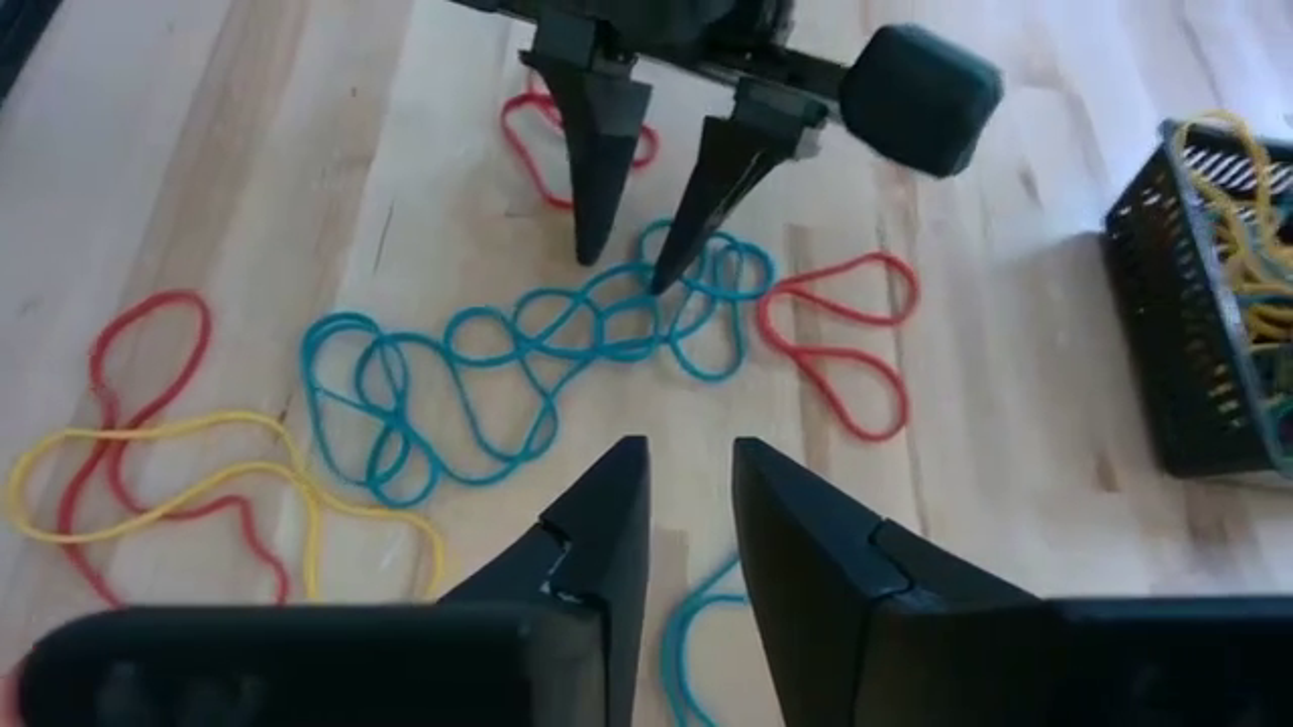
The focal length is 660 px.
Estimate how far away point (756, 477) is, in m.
0.09
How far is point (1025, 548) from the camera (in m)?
0.24
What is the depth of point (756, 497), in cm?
9.4
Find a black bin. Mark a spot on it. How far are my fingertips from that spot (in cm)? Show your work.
Where the fingertips would meet: pixel (708, 471), depth ≈ 10.9 cm
Black bin: pixel (1215, 435), depth ≈ 23.7 cm
Ahead = object depth - fingertip depth = 23.7 - 10.9 = 12.8 cm
Right of the fingertips ≈ 19.7 cm
Down from the fingertips ≈ 0.9 cm
Total distance = √(ahead² + right² + down²) = √(12.8² + 19.7² + 0.9²) = 23.5 cm
